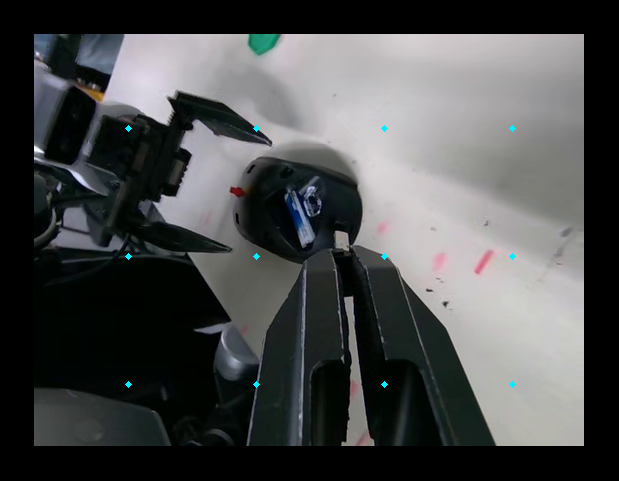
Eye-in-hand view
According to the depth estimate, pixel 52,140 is 0.175 metres from the camera.
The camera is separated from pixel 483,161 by 0.149 metres.
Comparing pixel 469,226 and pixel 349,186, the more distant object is pixel 349,186.
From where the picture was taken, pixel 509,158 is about 0.141 metres away.
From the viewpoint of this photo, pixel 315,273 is 0.079 metres away.
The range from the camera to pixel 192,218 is 0.324 metres.
